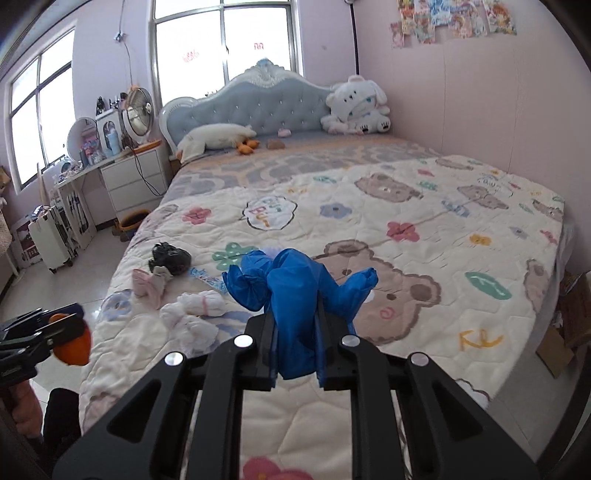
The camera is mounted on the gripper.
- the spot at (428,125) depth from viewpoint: 1.43 m
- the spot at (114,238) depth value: 1.73 m
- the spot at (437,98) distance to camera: 1.23 m
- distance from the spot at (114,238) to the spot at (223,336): 2.26 m
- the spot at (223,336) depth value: 0.28 m
